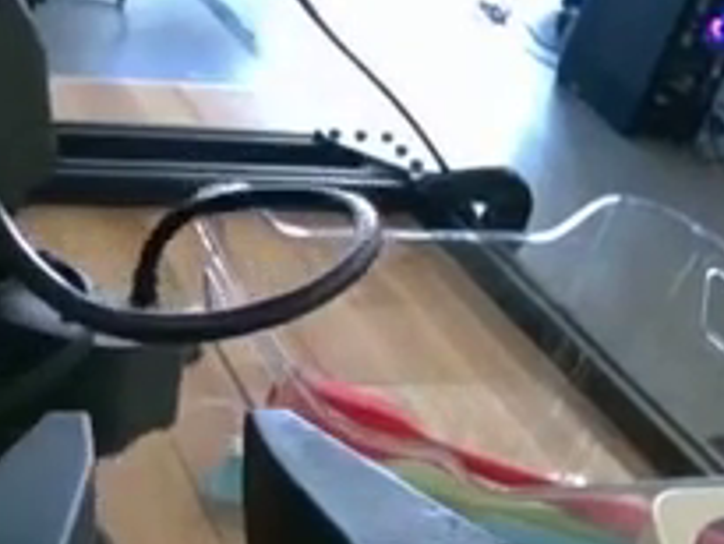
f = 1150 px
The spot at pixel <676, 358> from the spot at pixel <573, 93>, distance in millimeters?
3498 millimetres

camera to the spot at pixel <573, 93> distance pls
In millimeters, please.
4007 millimetres

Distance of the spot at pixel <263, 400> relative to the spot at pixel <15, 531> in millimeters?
467 millimetres

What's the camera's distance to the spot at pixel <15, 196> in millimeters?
254 millimetres

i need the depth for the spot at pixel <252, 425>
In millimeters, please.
105 millimetres

